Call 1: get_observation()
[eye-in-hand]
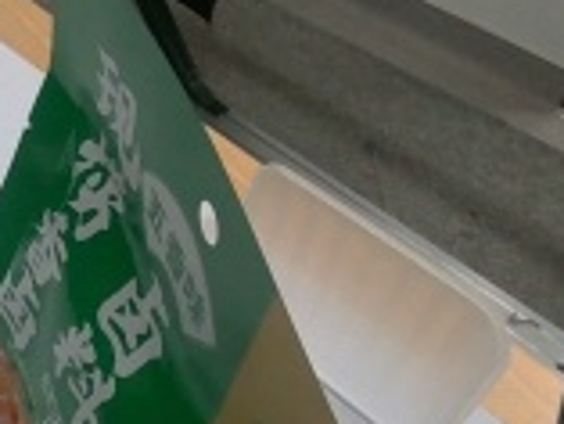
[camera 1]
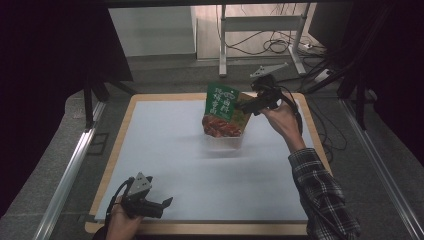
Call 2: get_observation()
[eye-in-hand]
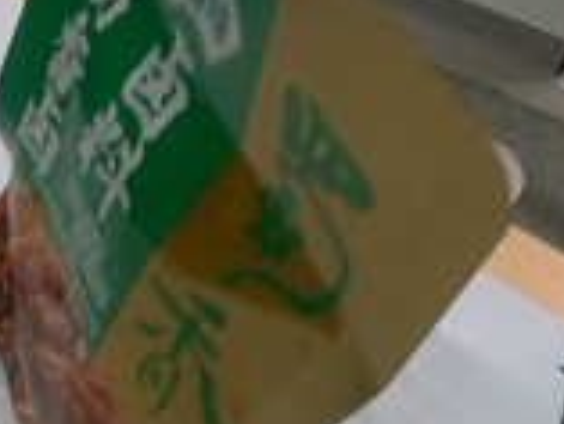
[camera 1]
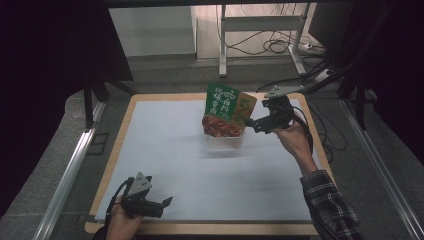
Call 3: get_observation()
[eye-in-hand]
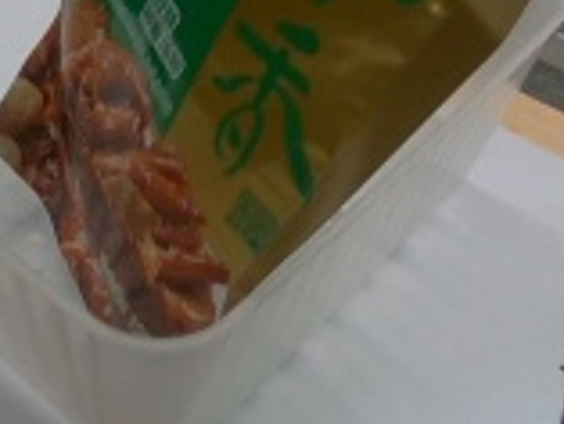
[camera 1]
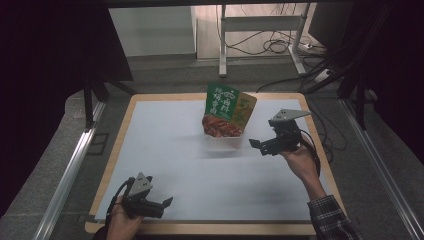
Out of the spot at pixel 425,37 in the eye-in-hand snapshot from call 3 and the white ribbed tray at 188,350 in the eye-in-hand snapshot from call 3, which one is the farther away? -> That's the white ribbed tray at 188,350 in the eye-in-hand snapshot from call 3.
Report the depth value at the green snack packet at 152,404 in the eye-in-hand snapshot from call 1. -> I'd estimate 164 millimeters.
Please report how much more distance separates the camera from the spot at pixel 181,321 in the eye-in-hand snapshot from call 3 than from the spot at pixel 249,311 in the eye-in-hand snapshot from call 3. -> By about 37 millimeters.
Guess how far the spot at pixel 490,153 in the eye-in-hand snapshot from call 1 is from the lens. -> Maybe 1598 millimeters.
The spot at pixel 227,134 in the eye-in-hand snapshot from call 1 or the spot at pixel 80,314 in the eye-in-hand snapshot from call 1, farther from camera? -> The spot at pixel 227,134 in the eye-in-hand snapshot from call 1 is farther.
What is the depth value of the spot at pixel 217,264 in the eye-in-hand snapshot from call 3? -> 217 millimeters or so.
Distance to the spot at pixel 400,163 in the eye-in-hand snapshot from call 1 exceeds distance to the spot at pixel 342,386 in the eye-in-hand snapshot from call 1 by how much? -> About 1172 millimeters.
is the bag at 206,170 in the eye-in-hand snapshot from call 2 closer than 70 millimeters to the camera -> nope
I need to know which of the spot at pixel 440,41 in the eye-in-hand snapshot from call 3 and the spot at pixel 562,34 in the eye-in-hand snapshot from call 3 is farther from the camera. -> The spot at pixel 562,34 in the eye-in-hand snapshot from call 3 is deeper.
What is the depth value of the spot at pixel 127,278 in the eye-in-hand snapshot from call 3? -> Looks like 246 millimeters.
